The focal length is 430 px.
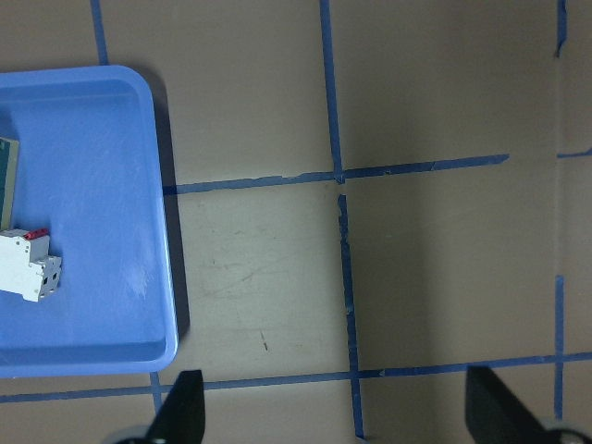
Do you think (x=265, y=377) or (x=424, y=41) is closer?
(x=424, y=41)

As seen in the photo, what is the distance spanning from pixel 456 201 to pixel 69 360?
0.476 metres

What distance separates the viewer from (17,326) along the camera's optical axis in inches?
19.99

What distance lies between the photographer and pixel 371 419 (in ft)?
1.708

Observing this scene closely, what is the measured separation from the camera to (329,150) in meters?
0.468

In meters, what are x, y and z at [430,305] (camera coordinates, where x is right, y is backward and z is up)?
(0.152, -0.495, -0.095)

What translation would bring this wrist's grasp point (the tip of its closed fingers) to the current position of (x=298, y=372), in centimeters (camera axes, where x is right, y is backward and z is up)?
(-1.3, -35.2, -12.0)

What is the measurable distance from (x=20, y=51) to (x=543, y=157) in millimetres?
575

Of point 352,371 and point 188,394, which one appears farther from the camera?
point 352,371

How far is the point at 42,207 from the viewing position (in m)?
0.484

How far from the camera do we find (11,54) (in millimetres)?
458

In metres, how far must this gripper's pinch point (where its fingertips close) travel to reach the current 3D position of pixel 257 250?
0.334

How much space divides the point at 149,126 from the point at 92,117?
77 mm

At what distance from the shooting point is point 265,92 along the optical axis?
0.460m

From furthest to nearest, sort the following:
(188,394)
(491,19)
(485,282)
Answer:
(485,282) → (491,19) → (188,394)

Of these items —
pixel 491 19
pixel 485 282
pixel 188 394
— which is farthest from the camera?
pixel 485 282

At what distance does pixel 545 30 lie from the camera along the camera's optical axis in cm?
44.4

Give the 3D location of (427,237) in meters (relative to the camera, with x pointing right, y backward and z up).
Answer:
(0.145, -0.482, -0.015)

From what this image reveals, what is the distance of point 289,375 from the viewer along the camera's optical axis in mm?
513

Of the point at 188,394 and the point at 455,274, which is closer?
the point at 188,394

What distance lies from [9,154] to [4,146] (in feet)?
0.035

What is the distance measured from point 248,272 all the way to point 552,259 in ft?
1.133

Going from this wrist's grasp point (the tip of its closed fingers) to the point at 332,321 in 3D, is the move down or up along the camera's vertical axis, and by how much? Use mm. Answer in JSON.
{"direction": "down", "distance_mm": 57}

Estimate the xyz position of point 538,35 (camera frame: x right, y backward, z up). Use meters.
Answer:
(0.250, -0.445, 0.196)

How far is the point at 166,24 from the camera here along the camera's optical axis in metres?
0.450

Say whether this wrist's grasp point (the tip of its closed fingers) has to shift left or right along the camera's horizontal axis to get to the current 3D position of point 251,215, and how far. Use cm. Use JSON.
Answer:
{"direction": "left", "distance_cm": 6.6}

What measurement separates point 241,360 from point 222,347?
2.8 centimetres
